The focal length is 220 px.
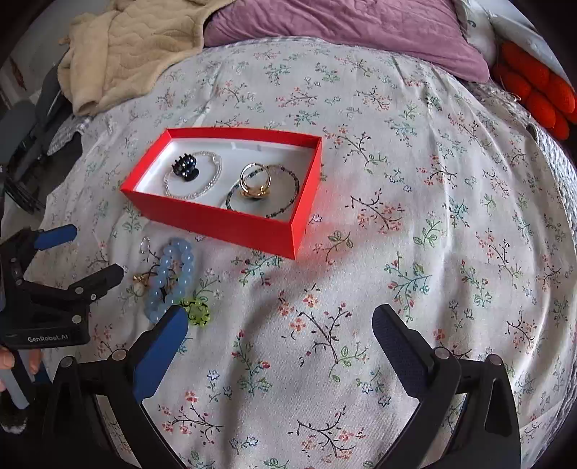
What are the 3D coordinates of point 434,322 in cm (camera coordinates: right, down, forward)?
(12.6, 6.5, 14.3)

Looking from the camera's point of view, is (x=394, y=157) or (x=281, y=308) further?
(x=394, y=157)

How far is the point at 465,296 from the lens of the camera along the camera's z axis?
143 mm

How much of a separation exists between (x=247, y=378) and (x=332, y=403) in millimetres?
66

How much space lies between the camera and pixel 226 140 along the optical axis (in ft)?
0.667

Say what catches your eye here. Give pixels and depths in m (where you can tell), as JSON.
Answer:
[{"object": "dark beaded bracelet", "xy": [268, 191]}, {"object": "clear beaded bracelet", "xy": [218, 170]}, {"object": "pale blue bead bracelet", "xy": [173, 277]}, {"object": "floral bedspread", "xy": [414, 152], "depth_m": 0.215}, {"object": "red box", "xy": [230, 220], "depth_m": 0.157}, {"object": "beige blanket", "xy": [133, 47]}]

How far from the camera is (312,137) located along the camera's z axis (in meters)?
0.174

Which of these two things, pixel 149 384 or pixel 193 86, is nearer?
pixel 149 384

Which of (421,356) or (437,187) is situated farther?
(437,187)

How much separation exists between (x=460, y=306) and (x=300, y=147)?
0.664 feet

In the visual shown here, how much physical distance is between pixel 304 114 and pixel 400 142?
12.9cm

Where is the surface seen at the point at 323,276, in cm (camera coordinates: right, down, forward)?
(3.2, 2.5, 17.0)

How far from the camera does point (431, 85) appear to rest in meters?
0.235

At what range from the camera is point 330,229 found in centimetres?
19.2

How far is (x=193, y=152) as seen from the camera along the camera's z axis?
21.2 centimetres

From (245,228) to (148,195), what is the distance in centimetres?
9.5

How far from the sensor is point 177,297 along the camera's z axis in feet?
0.588

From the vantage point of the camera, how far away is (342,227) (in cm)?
19.1
